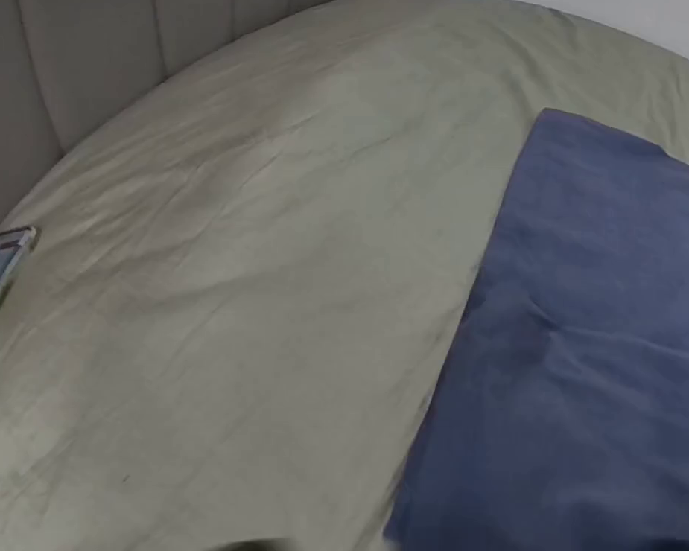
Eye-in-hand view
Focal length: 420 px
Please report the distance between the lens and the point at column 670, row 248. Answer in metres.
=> Approximately 0.234m.
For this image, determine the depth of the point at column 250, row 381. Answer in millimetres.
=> Approximately 187mm.
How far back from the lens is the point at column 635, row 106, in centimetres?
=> I'd estimate 40.2cm.
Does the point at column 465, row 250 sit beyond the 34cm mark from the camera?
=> Nope
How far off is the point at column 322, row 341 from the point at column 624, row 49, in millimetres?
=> Roughly 791mm in a straight line.
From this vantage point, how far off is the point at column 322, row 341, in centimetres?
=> 19.9cm or so.
